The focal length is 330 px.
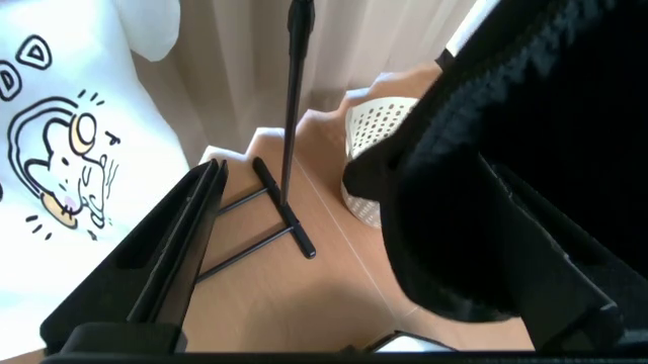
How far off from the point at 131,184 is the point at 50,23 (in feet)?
0.890

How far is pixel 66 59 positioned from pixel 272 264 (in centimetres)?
80.3

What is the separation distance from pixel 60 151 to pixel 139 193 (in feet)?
0.655

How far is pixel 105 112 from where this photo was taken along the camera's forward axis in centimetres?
43.2

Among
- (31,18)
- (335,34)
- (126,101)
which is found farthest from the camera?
(335,34)

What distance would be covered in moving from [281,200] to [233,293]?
31.5 centimetres

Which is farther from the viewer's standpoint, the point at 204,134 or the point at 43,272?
the point at 204,134

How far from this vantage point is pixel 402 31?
101.5 cm

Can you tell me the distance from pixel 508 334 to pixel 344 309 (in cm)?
55.9

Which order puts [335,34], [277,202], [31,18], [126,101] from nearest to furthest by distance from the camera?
1. [31,18]
2. [126,101]
3. [335,34]
4. [277,202]

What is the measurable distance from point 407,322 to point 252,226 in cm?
57.4

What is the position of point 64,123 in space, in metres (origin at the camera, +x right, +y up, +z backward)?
(-0.293, 0.065, -0.374)

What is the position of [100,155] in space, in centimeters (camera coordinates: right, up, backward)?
(-30.2, 3.5, -45.0)

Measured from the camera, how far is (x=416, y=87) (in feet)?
4.440

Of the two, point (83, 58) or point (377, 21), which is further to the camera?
point (377, 21)

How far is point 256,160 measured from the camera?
1191mm

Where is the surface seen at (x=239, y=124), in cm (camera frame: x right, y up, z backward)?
(-25.5, 17.4, -102.3)

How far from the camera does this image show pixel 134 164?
527 mm

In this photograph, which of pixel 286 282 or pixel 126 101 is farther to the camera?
pixel 286 282

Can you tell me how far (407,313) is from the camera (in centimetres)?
103.1

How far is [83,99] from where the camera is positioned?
391 millimetres

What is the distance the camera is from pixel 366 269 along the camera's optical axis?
1.072 metres

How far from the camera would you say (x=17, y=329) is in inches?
13.35
